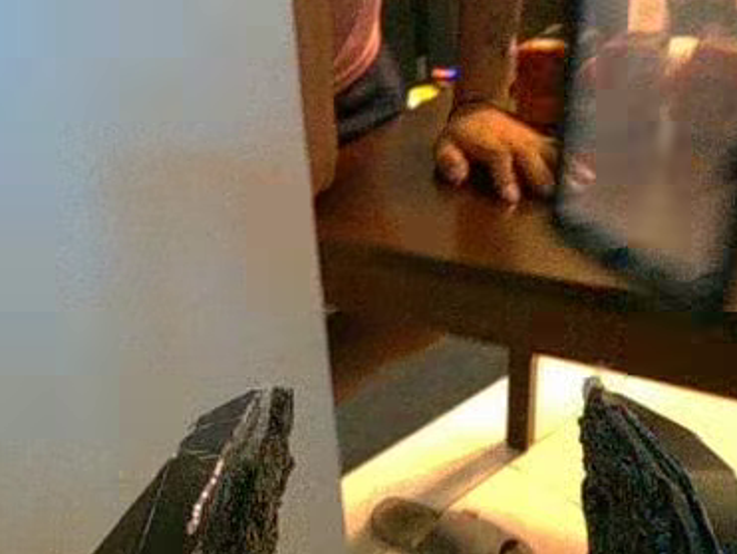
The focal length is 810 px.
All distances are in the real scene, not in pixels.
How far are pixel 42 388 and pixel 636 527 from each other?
1.330 ft

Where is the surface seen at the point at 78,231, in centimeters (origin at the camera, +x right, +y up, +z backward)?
(-15.2, 2.4, -42.0)

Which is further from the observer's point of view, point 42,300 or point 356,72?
point 356,72

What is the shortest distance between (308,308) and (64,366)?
0.578 ft

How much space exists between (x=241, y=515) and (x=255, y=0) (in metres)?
0.403

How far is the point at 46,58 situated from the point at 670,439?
36.4cm

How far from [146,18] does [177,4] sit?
19 mm

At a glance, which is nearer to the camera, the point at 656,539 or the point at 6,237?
the point at 656,539

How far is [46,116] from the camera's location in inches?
15.33

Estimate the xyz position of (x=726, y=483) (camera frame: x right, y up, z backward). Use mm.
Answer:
(37, -22, -86)

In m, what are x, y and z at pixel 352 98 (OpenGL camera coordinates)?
(-0.015, 0.195, -0.884)

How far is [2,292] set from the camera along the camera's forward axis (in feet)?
1.325

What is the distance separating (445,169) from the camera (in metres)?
0.755

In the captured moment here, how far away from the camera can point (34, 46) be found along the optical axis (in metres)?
0.375

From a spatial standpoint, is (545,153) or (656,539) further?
(545,153)

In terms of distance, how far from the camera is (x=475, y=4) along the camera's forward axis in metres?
0.808

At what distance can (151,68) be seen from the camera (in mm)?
419

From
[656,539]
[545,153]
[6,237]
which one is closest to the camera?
[656,539]

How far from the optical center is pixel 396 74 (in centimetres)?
92.7

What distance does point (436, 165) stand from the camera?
0.766 m

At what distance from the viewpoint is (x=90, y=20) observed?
389mm

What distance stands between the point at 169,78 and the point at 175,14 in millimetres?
33

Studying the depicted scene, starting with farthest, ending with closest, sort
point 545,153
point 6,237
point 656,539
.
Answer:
point 545,153, point 6,237, point 656,539
